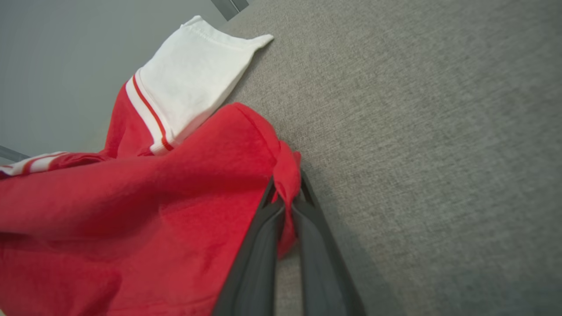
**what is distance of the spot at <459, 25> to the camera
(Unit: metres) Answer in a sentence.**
The spot at <459, 25> sits 0.106 m from the camera.

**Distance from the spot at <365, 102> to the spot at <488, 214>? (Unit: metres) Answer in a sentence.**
The vector from the spot at <488, 214> to the spot at <365, 102> has a length of 0.070 m.

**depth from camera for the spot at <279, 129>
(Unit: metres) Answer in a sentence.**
From where the picture was taken, the spot at <279, 129> is about 0.139 m away.

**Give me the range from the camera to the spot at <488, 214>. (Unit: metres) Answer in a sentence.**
From the viewpoint of this photo, the spot at <488, 214> is 0.073 m away.

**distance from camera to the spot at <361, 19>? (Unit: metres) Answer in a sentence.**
Along the camera's viewing axis, the spot at <361, 19> is 0.142 m out.

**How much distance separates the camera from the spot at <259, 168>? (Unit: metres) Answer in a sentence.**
Measured from the camera, the spot at <259, 168> is 0.114 m away.

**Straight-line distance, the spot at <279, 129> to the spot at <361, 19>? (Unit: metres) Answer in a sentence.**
The real-world distance between the spot at <279, 129> and the spot at <361, 19> is approximately 0.092 m.

